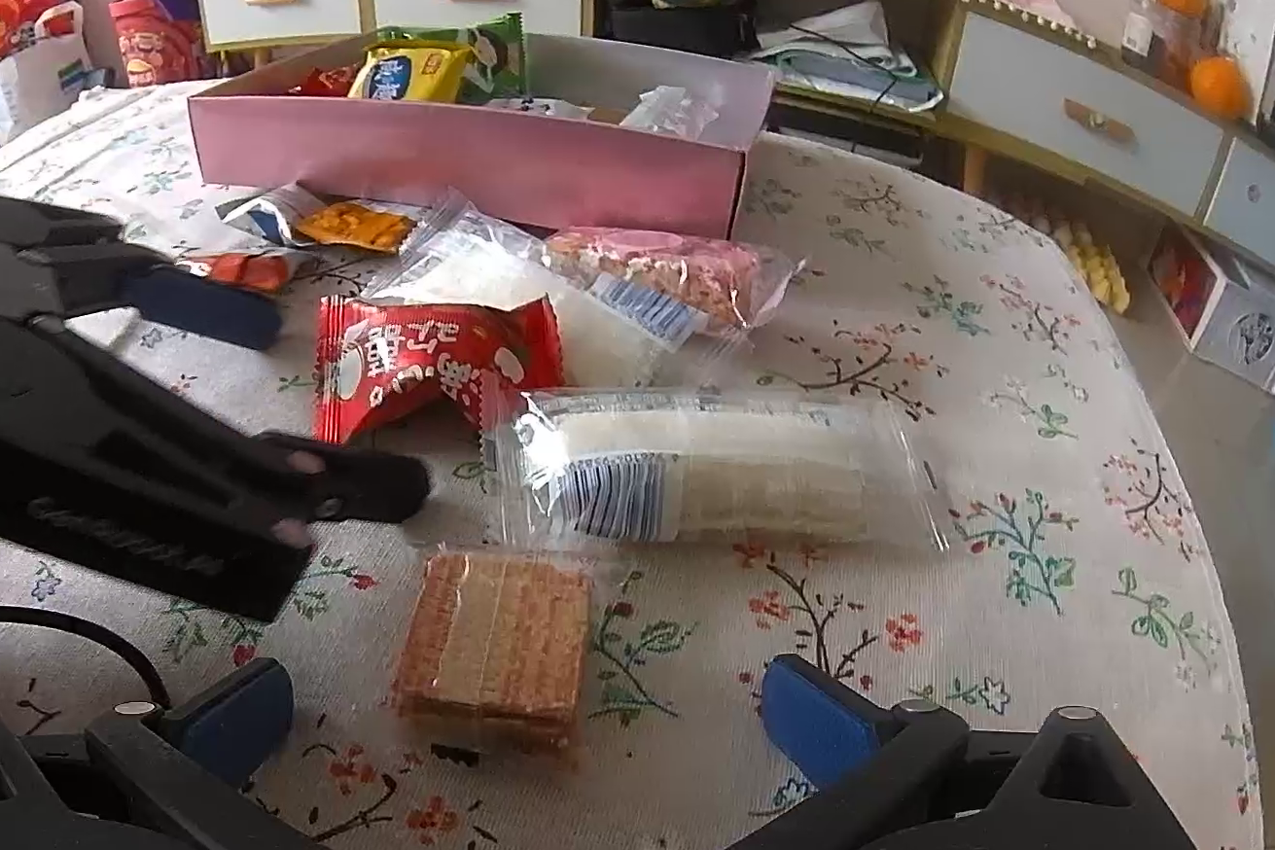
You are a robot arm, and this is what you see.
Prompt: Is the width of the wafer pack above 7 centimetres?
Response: no

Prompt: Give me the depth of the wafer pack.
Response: Depth: 13.6 centimetres.

